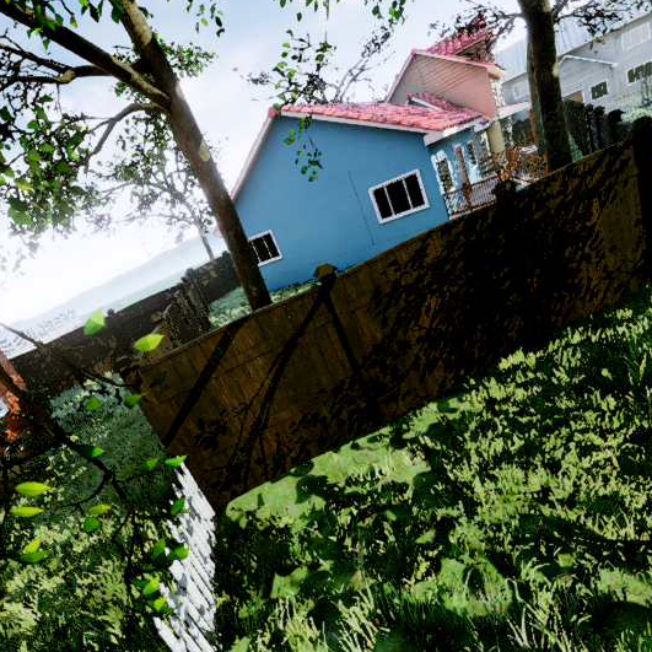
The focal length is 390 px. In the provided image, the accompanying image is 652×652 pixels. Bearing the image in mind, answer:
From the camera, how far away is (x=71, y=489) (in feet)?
24.5

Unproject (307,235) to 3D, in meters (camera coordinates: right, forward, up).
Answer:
(-0.85, 17.39, 3.98)

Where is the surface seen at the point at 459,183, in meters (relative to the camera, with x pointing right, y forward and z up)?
(5.69, 17.31, 6.08)

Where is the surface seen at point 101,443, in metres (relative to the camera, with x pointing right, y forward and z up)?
(-5.43, 9.16, -2.85)

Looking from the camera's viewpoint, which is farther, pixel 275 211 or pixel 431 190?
pixel 275 211

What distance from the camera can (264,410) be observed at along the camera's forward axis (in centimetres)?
547

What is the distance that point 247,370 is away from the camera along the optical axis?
5.30m

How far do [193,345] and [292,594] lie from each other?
3.03 meters

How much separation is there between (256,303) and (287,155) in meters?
9.95

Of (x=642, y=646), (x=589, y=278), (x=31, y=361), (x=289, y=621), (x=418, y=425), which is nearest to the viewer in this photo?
(x=642, y=646)

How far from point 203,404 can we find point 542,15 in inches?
421

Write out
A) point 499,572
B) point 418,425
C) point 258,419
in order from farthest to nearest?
point 418,425 > point 258,419 > point 499,572

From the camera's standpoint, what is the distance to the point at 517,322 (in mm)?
6333

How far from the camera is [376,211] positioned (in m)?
15.6

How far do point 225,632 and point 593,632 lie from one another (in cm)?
309

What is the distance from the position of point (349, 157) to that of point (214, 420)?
12.7m

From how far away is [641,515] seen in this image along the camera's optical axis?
3.37m

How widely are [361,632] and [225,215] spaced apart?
7057 millimetres

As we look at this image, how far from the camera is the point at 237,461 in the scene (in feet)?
18.1

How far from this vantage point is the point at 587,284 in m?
6.55

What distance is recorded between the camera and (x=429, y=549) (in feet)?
12.5

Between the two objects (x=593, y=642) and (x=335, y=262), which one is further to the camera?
(x=335, y=262)

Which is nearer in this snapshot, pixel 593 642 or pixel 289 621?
pixel 593 642
